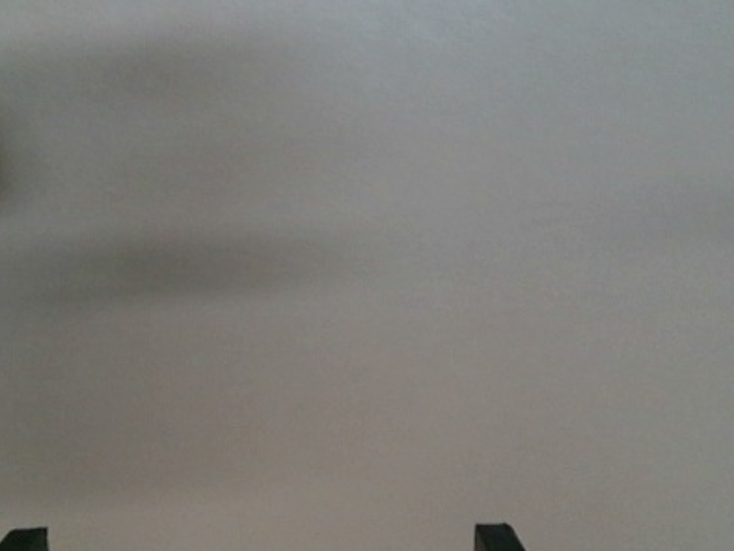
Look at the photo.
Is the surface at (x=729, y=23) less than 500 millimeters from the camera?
Yes
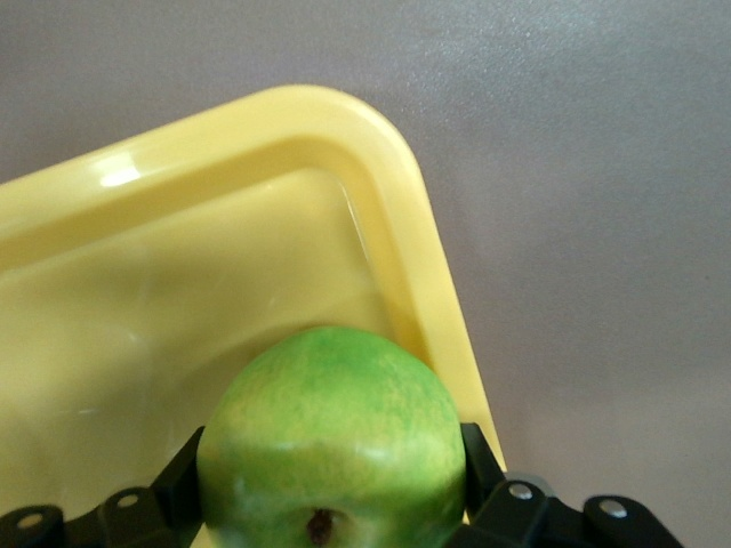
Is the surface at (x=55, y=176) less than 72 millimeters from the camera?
No
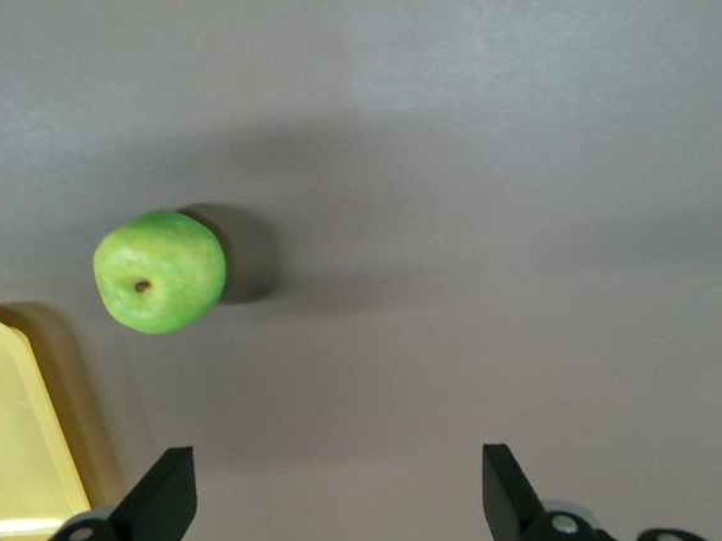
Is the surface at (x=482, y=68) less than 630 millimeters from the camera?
Yes
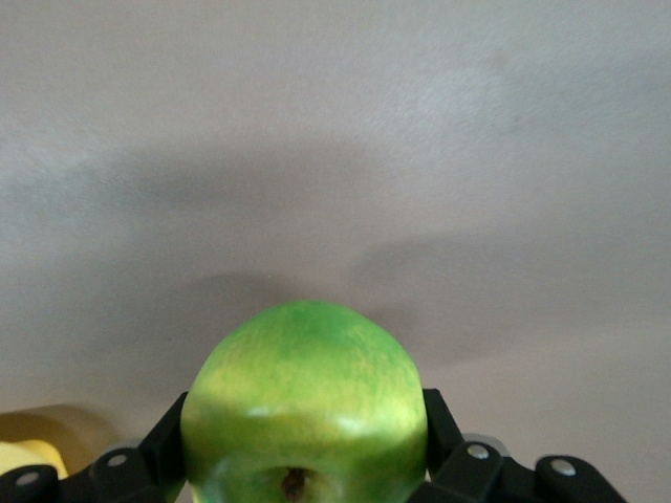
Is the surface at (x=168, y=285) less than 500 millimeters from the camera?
Yes
